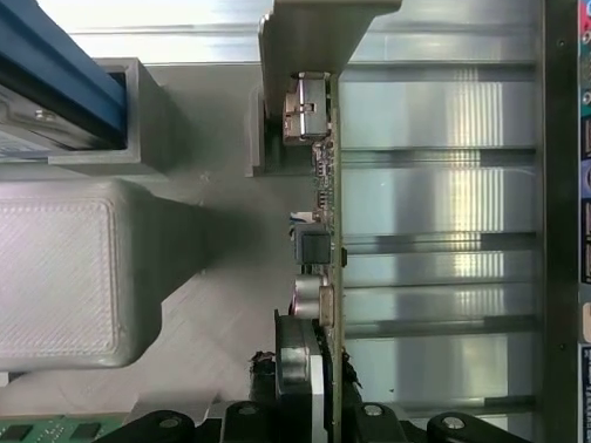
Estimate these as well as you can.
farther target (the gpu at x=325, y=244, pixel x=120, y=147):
pixel x=120, y=147
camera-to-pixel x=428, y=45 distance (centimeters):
22
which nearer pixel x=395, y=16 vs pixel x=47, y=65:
pixel x=47, y=65
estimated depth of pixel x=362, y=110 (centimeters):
21
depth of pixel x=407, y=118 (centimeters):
21
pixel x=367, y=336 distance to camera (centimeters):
21
